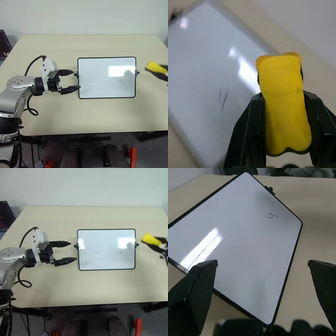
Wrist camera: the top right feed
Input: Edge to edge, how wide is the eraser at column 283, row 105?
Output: 23 mm
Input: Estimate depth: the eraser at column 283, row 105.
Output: 76 mm
